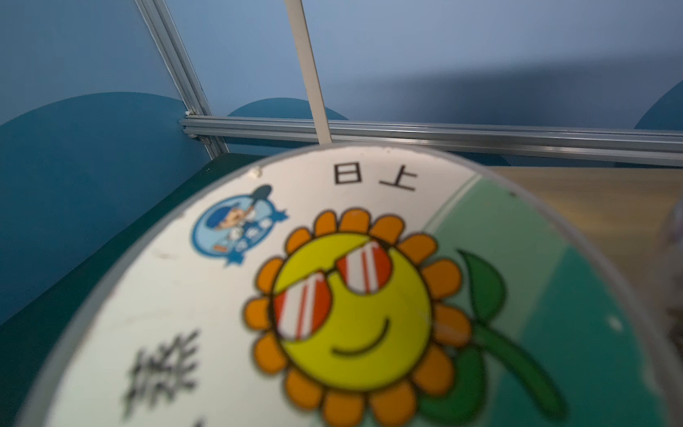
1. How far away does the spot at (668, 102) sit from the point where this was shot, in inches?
12.0 inches
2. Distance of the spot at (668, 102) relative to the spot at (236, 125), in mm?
659 millimetres
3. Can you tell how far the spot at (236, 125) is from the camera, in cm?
56.7 centimetres
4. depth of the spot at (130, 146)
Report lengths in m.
0.519 metres
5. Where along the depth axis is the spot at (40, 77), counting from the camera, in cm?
40.5 centimetres
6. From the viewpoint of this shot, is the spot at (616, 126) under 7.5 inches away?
No
